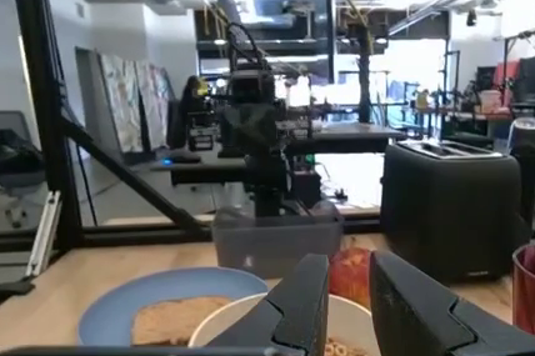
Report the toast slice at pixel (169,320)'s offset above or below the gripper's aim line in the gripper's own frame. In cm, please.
22.8 centimetres down.
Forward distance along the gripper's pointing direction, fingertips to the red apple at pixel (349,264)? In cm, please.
Approximately 27.6 centimetres.
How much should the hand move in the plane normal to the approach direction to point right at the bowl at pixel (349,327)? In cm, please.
2.1 centimetres right / 18.1 centimetres down.
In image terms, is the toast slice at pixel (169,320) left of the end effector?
Yes.
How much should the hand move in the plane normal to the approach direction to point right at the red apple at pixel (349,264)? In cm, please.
2.6 centimetres right / 16.4 centimetres down.
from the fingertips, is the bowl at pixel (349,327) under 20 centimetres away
No.
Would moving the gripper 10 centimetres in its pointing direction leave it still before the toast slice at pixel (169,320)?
Yes.
